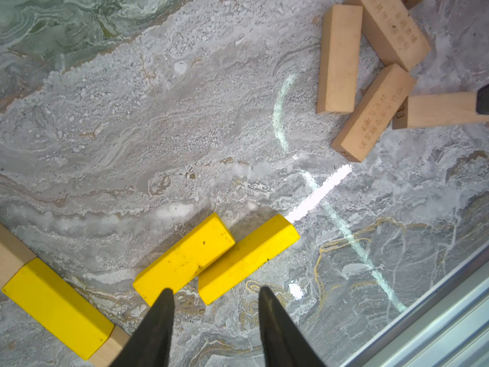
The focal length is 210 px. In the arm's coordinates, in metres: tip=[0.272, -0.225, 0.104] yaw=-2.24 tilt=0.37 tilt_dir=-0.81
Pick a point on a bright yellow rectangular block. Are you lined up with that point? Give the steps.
Bright yellow rectangular block: pixel (36, 288)
Where the gripper would land: (212, 234)
Error right in the picture ≈ -0.145 m
Error up in the picture ≈ -0.039 m
Picture right, in the arm's axes = (cos(yaw), sin(yaw)) = (cos(-2.24), sin(-2.24)) = (-0.620, -0.784)
Picture up, in the arm's axes = (-sin(yaw), cos(yaw)) = (0.784, -0.620)
Move = error right * picture right + error up * picture up = -0.145 * (-0.620, -0.784) + (-0.039) * (0.784, -0.620) = (0.059, 0.138) m
Target = tip + move = (0.272, -0.225) + (0.059, 0.138) = (0.331, -0.087) m
Length of the move = sqrt(0.059^2 + 0.138^2) = 0.150 m
Lined up (within 0.02 m)? 0.150 >= 0.02, so no
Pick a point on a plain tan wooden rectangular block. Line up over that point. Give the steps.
Plain tan wooden rectangular block: pixel (342, 19)
Where the gripper would land: (212, 234)
Error right in the picture ≈ 0.103 m
Error up in the picture ≈ 0.159 m
Picture right, in the arm's axes = (cos(yaw), sin(yaw)) = (cos(-2.24), sin(-2.24)) = (-0.620, -0.784)
Picture up, in the arm's axes = (-sin(yaw), cos(yaw)) = (0.784, -0.620)
Move = error right * picture right + error up * picture up = 0.103 * (-0.620, -0.784) + 0.159 * (0.784, -0.620) = (0.061, -0.179) m
Target = tip + move = (0.272, -0.225) + (0.061, -0.179) = (0.333, -0.404) m
Length of the move = sqrt(0.061^2 + (-0.179)^2) = 0.189 m
Lined up before the move (within 0.02 m)? 0.189 >= 0.02, so no
